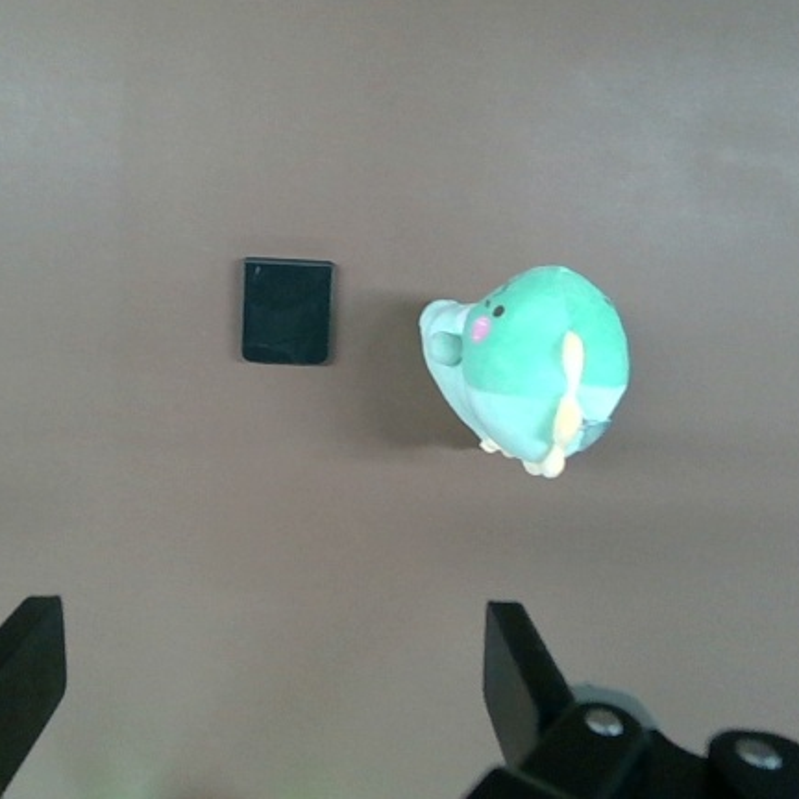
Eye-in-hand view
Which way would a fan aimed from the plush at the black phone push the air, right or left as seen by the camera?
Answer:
Left
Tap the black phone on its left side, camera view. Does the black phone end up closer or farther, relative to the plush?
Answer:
Closer
